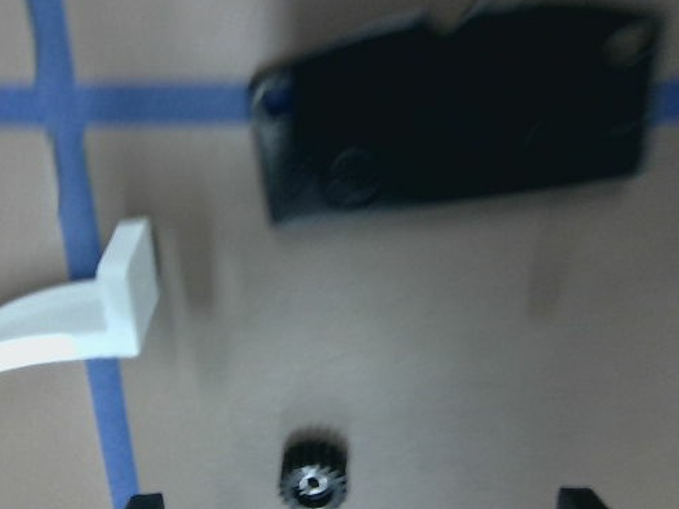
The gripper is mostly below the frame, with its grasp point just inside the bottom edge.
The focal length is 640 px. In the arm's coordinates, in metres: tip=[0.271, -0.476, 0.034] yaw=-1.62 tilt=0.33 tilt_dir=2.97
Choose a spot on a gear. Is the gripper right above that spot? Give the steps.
Gear: at (313, 462)
Going straight down, the gripper lands at: (352, 408)
Gap right in the image: about -0.011 m
Gap up in the image: about -0.017 m
Image right, in the arm's axes = (cos(yaw), sin(yaw)) = (cos(-1.62), sin(-1.62)) = (-0.049, -0.999)
Image up, in the arm's axes = (-sin(yaw), cos(yaw)) = (0.999, -0.049)
Move = gap right * image right + gap up * image up = -0.011 * (-0.049, -0.999) + (-0.017) * (0.999, -0.049) = (-0.016, 0.012) m
Target = tip + move = (0.271, -0.476) + (-0.016, 0.012) = (0.255, -0.464) m
Length of the move = sqrt((-0.016)^2 + 0.012^2) = 0.02000 m
Lined up (within 0.02 m)? 0.02000 >= 0.02, so no
